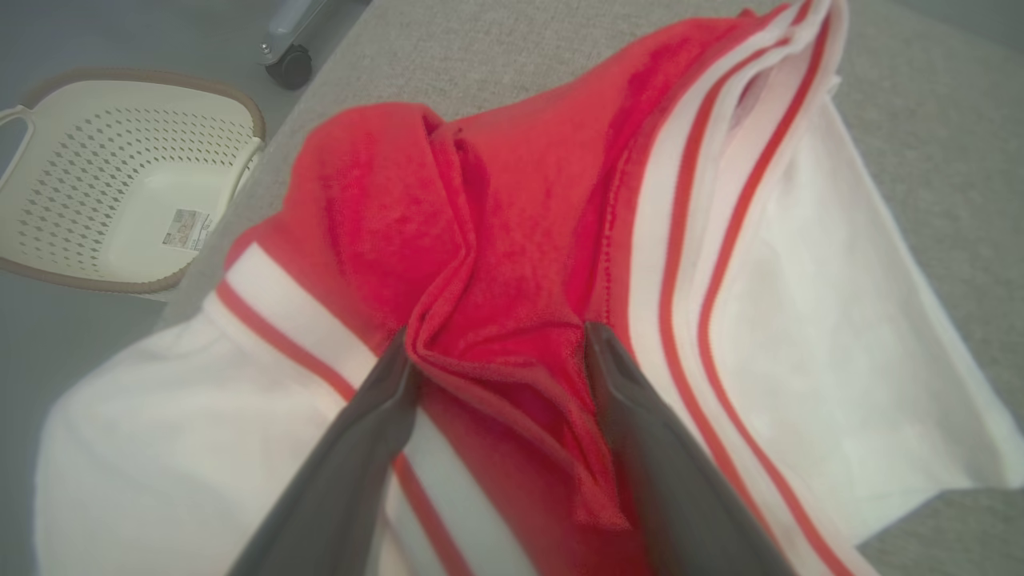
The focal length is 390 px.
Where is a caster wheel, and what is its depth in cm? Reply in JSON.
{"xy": [290, 66], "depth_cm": 56.9}
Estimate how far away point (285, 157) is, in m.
0.163
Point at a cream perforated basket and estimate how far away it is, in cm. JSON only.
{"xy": [120, 208], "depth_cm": 50.8}
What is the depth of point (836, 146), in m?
0.147
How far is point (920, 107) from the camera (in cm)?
16.6
